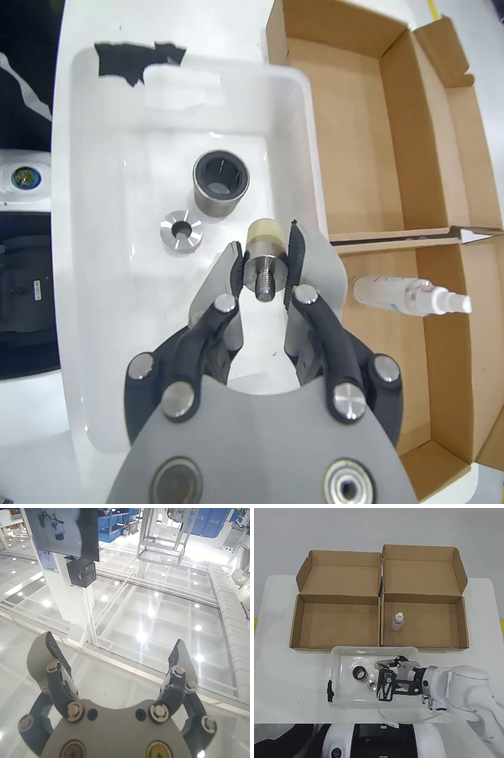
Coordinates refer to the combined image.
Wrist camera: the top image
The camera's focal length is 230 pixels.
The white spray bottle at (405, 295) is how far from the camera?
I'd estimate 23.2cm.
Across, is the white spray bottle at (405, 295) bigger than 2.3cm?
Yes
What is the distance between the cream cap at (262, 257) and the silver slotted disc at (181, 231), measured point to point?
Around 13.6cm.
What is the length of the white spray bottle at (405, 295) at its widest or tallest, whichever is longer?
Looks like 13.4cm.
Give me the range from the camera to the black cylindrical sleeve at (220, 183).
Around 25.4cm.
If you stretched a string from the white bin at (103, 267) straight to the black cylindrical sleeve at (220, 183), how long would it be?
Estimated: 14.6cm.
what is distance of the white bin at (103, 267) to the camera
It's roughly 22.4cm from the lens.
